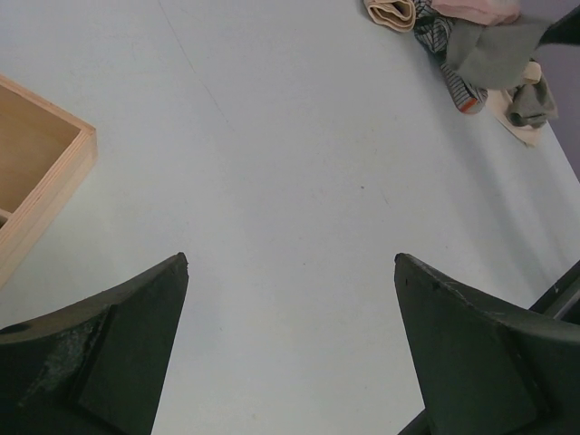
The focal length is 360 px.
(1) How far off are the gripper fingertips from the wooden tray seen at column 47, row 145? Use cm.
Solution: 23.6 cm
